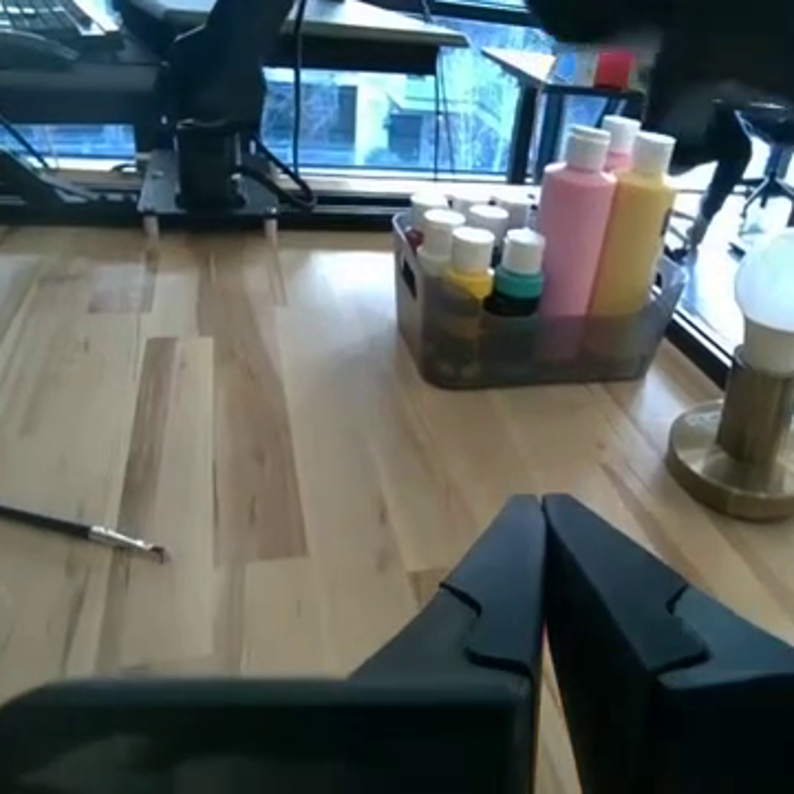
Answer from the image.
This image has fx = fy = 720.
depth at the yellow bottle at (642, 199) (m):
0.480
depth at the pink bottle at (574, 199) (m):
0.471
width (the pink bottle at (574, 199)) (m):
0.046
longest extent of the pink bottle at (574, 199) (m):
0.126
